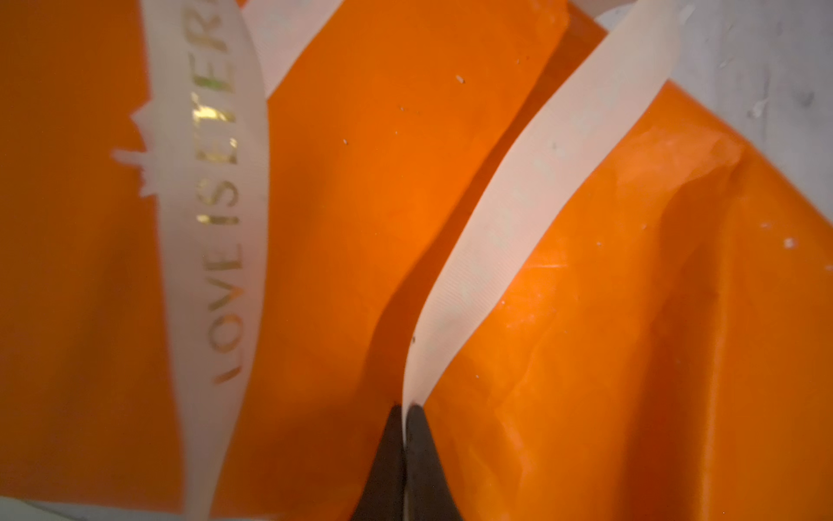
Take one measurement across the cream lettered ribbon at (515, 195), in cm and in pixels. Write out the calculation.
Real size ≈ 2.4 cm
Edge pixels: (492, 178), (551, 223)
Apparent size = sqrt((551 - 492)^2 + (223 - 178)^2) = 74 px
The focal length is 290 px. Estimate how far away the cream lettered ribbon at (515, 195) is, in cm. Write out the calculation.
Depth = focal length * real size / apparent size = 290 * 2.4 / 74 = 9.4 cm
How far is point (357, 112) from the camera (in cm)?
9.1
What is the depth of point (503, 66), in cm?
9.3
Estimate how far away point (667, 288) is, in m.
0.09
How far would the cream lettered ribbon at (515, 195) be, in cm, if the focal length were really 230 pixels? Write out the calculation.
Depth = focal length * real size / apparent size = 230 * 2.4 / 74 = 7.5 cm
